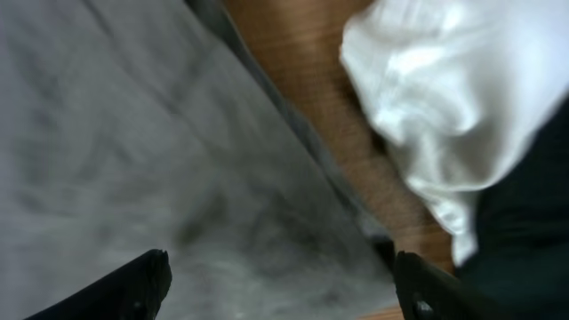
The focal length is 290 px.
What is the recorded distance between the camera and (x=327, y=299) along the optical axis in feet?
0.540

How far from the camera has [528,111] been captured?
80 mm

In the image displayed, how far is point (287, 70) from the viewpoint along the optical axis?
0.111 meters

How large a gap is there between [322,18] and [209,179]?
0.083m

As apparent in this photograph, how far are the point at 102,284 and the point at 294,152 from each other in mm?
83

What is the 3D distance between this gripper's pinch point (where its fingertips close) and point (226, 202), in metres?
0.054

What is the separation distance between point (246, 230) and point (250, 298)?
0.049 meters

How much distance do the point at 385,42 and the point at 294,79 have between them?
0.117 feet

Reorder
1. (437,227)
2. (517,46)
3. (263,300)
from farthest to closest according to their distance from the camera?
1. (263,300)
2. (437,227)
3. (517,46)

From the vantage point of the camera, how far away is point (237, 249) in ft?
0.499

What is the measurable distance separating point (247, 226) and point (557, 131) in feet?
0.428

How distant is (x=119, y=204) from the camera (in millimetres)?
146

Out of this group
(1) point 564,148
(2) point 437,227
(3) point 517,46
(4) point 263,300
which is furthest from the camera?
(4) point 263,300

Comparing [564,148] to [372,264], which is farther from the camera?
[372,264]

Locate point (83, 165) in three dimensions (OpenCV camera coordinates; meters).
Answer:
(-0.095, 0.003, 0.136)

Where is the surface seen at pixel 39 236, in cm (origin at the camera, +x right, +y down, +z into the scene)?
(-13.5, 4.3, 15.9)

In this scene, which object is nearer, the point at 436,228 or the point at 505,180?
the point at 505,180

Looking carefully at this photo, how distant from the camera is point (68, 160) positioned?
0.136 m

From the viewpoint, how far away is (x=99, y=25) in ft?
0.351

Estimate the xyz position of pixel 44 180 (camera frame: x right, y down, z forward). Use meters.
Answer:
(-0.117, 0.010, 0.142)

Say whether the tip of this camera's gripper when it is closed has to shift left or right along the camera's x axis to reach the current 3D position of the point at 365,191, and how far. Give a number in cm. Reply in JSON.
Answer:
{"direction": "right", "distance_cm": 3.9}

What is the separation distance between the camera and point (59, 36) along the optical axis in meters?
0.110

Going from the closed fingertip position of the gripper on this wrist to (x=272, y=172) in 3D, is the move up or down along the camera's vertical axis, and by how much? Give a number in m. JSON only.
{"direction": "up", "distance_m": 0.029}

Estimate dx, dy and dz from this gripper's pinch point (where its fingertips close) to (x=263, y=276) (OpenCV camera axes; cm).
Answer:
(-1.0, 3.0, 6.5)

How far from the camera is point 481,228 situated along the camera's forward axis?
4.76 inches

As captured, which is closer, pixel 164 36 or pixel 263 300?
pixel 164 36

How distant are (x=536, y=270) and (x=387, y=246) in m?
0.068
